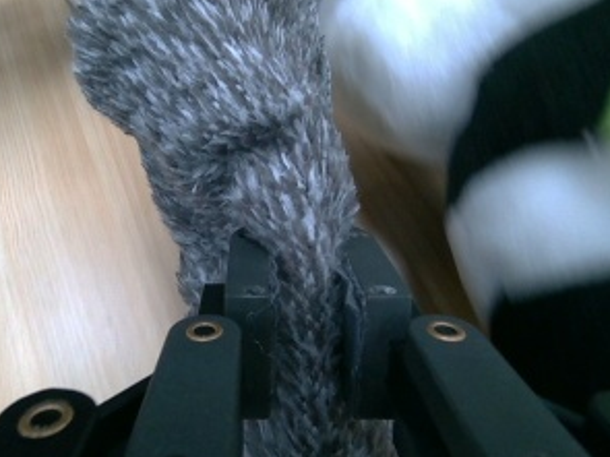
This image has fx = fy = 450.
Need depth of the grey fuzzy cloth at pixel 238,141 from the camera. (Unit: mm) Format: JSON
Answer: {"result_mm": 88}
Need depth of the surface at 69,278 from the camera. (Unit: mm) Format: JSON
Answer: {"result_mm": 199}
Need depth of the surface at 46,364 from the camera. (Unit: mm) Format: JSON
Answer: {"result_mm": 185}
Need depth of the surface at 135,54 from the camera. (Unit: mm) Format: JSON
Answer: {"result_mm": 89}
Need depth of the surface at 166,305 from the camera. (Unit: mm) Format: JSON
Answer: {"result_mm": 191}
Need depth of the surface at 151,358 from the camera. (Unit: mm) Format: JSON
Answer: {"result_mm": 183}
